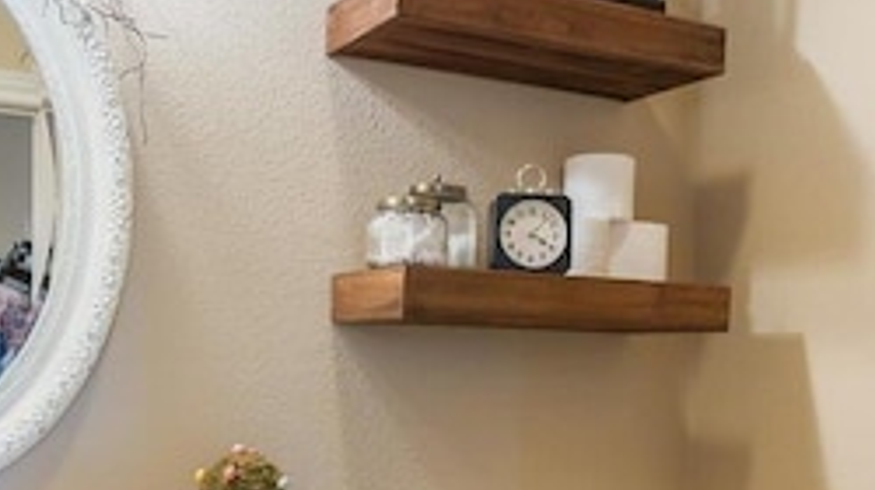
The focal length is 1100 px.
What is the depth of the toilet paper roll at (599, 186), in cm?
191.9
